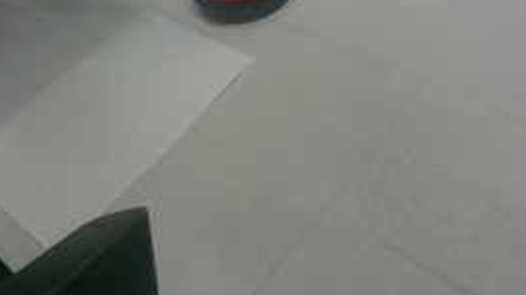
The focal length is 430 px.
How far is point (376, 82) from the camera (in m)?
0.23
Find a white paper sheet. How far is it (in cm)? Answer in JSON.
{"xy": [62, 159], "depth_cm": 23.4}
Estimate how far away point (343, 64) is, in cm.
24.4
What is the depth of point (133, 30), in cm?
28.2
